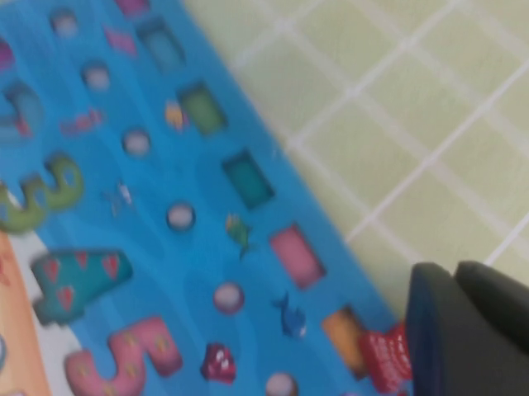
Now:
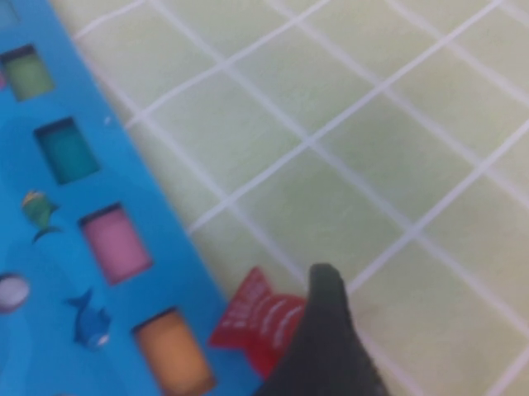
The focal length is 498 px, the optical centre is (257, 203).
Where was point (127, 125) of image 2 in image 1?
[285, 152]
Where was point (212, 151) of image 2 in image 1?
[354, 173]
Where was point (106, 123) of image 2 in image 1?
[273, 155]
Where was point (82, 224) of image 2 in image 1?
[270, 241]
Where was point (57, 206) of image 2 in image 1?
[251, 227]
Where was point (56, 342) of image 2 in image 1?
[272, 332]
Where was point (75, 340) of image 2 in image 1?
[283, 332]
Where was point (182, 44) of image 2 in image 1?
[317, 73]
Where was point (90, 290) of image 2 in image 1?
[287, 294]
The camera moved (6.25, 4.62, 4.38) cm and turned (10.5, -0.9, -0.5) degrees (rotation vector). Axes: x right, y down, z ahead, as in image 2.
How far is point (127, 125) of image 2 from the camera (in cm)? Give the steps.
In image 1: (285, 152)
Lens distortion: small
Without the rotation = (285, 152) rotated by (-10.5, 0.9, 0.5) degrees = (293, 244)
Parallax in x = 293 − 127 = 166 px
Pixels from centre = 293 − 257 = 36 px
Depth = (focal length × move right − pixels from centre × move ahead) / parallax = (498 × 6.25 − 36 × 4.38) / 166 = (3112.5 − 157.68) / 166 = 2954.82 / 166 = 17.8 cm
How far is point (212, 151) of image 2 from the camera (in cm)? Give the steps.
In image 1: (354, 173)
Lens distortion: small
Without the rotation = (354, 173) rotated by (-10.5, 0.9, 0.5) degrees = (363, 266)
Parallax in x = 363 − 212 = 151 px
Pixels from centre = 363 − 257 = 106 px
Depth = (focal length × move right − pixels from centre × move ahead) / parallax = (498 × 6.25 − 106 × 4.38) / 151 = (3112.5 − 464.28) / 151 = 2648.22 / 151 = 17.5 cm
